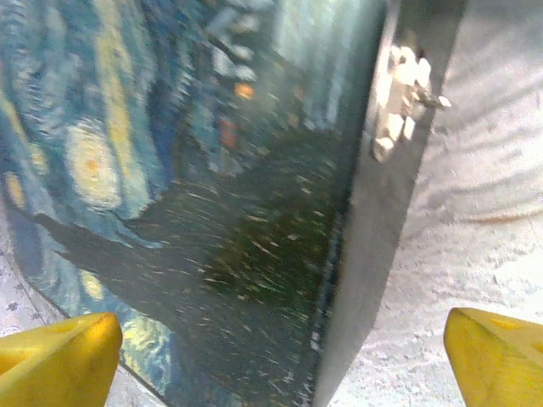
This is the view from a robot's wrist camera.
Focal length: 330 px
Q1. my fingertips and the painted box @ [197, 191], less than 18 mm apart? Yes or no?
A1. no

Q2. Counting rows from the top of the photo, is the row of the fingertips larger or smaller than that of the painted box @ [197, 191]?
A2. larger

